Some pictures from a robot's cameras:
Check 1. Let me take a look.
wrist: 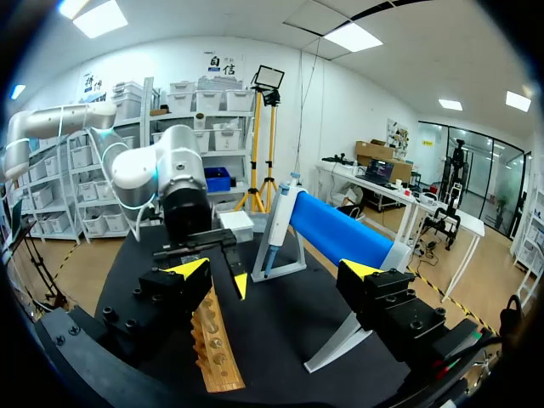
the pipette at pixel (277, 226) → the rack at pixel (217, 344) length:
9.4 inches
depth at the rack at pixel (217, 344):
7.8 inches
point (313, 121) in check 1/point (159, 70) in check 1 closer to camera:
Point (159, 70) in check 1
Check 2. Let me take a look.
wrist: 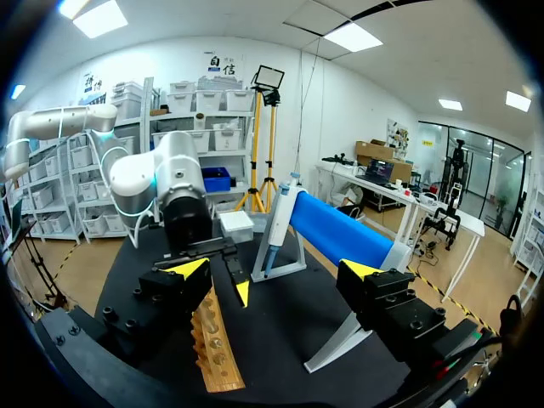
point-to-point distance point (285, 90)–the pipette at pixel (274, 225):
99.4 inches
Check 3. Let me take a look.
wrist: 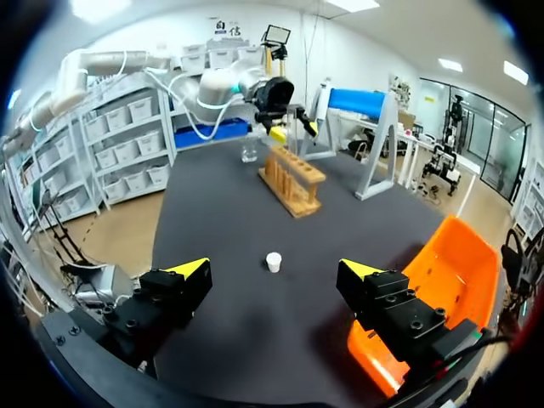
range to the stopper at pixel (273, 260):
9.9 inches
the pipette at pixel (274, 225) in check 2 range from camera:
13.2 inches
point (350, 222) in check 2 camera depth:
8.9 inches
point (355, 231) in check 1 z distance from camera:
8.4 inches
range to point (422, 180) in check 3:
85.2 inches
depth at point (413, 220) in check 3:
13.2 inches
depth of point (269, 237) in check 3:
12.9 inches
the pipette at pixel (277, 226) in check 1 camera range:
13.2 inches
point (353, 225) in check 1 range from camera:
8.7 inches
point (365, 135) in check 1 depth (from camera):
122.2 inches
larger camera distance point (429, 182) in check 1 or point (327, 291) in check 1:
Point (429, 182) in check 1
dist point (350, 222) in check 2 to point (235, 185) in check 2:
74.0 inches
